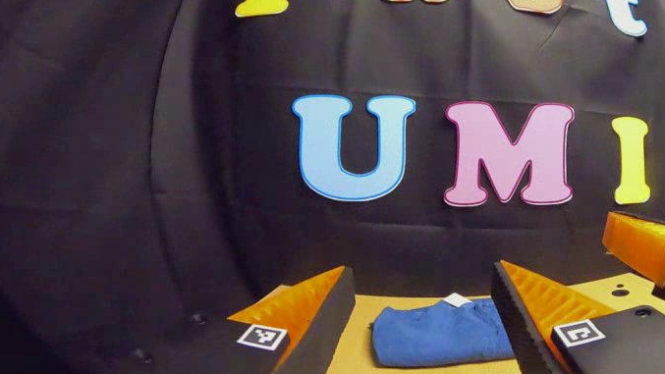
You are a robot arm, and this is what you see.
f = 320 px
- Depth to the point at 186,284, please. I need it in millimetres.
- 831 millimetres
- Report the depth value at the point at 154,57. I need it in millimetres.
- 794 millimetres
- I need to know if the point at 261,269 is closer than 2000 millimetres to the camera.
- Yes
- Please report the distance between the lens and the point at 592,269. I need it in millimetres.
- 646 millimetres
